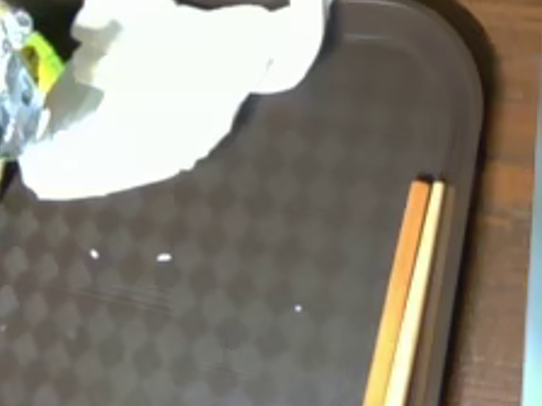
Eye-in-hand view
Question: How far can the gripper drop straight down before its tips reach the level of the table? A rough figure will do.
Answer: Roughly 20 centimeters

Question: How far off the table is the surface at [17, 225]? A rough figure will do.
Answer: Roughly 0 centimeters

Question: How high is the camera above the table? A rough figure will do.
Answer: Roughly 30 centimeters

